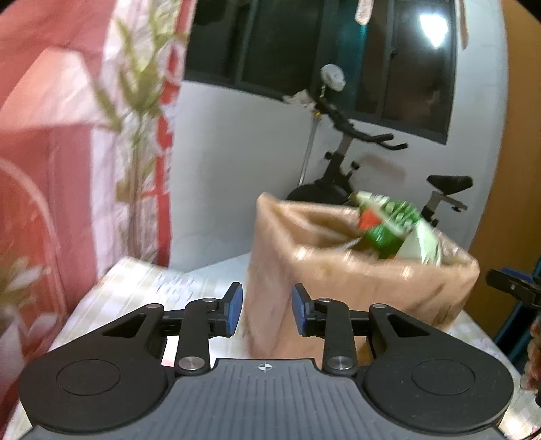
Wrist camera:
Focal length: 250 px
### Find the distance between the spot at (263, 144) and the spot at (298, 35).
1) 18.4 inches
2) 36.7 inches
2

### Less than 30 inches between the lens and the spot at (391, 195)?
1) Yes
2) No
2

### Estimate the camera's range to the spot at (105, 176).
1) 8.9 inches
2) 16.9 inches
3) 32.3 inches
4) 4.6 inches
2

### I'd like to know which is nearer the camera: the spot at (263, 144) or the spot at (104, 338).
1) the spot at (104, 338)
2) the spot at (263, 144)
1

### Find the distance between the spot at (298, 35) and the camera.
1) 115.3 inches
2) 55.3 inches
2

### Depth ordering question: the spot at (61, 298) in front of the spot at (380, 311) relative to the camera?
1) Yes
2) No
2

### Between the spot at (61, 298) and the spot at (104, 338), how far is it?
1) 10.8 inches
2) 16.7 inches
3) 25.8 inches
2

### Distance between the spot at (105, 176) and the spot at (391, 195) please
1) 56.8 inches
2) 27.8 inches
3) 39.8 inches
1

